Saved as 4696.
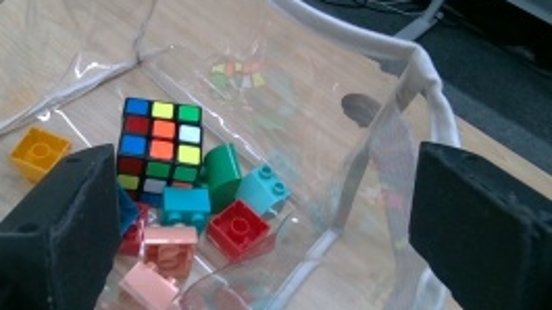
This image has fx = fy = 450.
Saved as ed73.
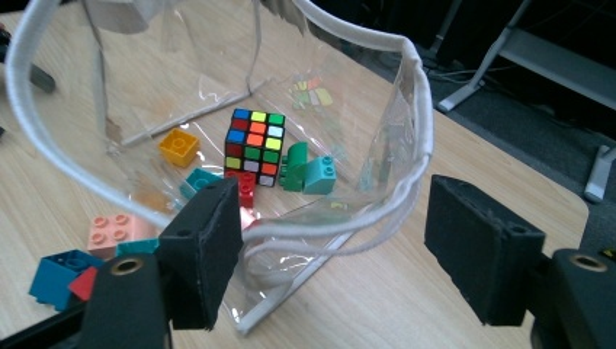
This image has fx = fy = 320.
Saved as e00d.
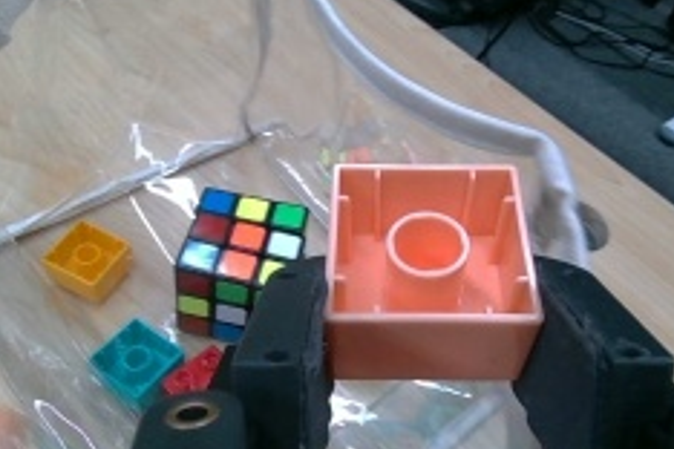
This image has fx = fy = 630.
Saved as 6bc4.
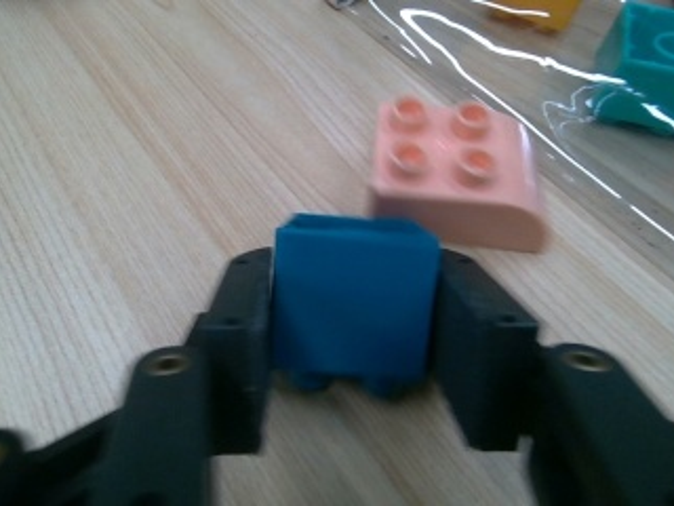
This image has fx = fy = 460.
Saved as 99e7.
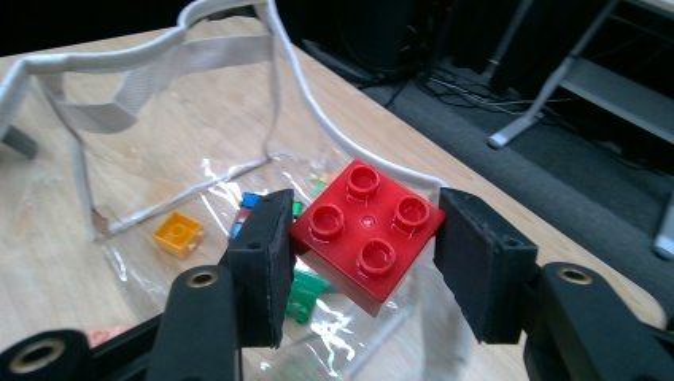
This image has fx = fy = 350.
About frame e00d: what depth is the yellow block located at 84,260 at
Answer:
Around 32.9 cm
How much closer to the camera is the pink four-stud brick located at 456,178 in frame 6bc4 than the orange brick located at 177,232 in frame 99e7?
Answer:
21.4 cm
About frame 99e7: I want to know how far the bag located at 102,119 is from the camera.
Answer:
Around 20.2 cm
